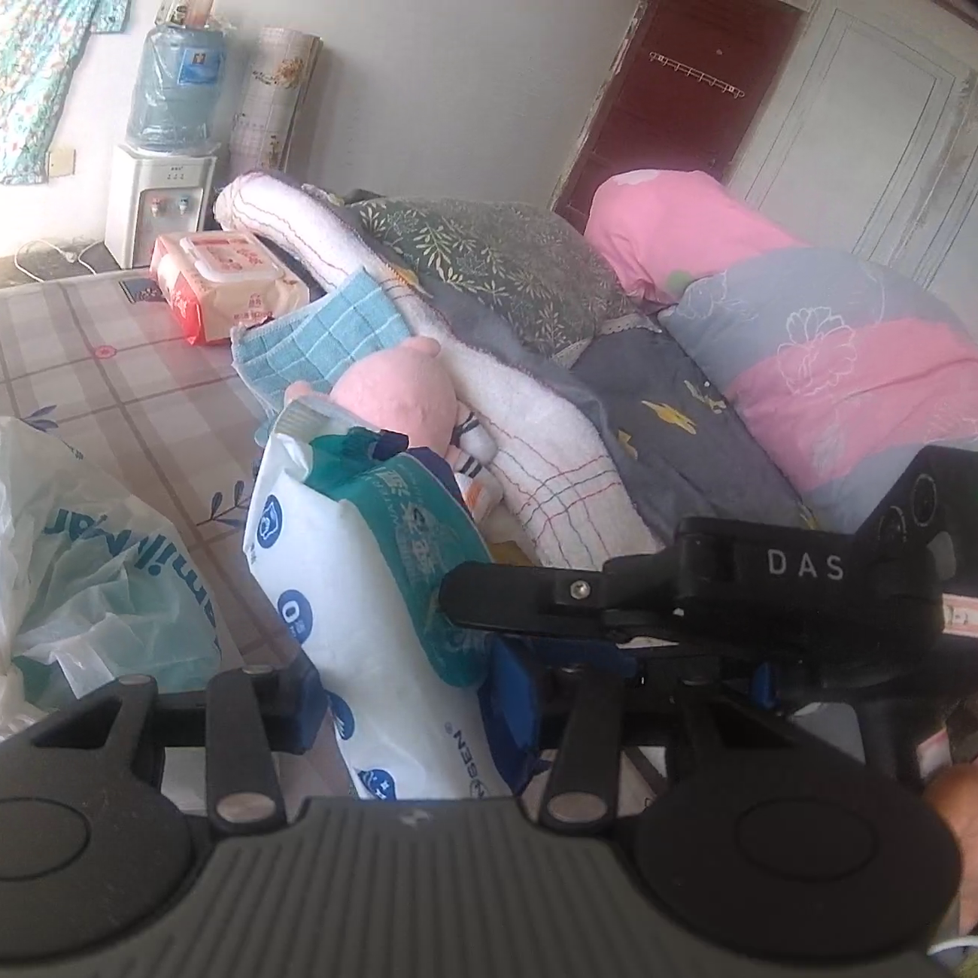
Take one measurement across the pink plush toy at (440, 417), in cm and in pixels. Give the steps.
True size ≈ 11.4 cm
Opposite edges: (366, 356), (490, 459)
Size in the image = √((490 - 366)² + (459 - 356)²) = 161 px
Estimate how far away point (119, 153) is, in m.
1.258
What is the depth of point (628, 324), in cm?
77.9
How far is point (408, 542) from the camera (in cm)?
14.3
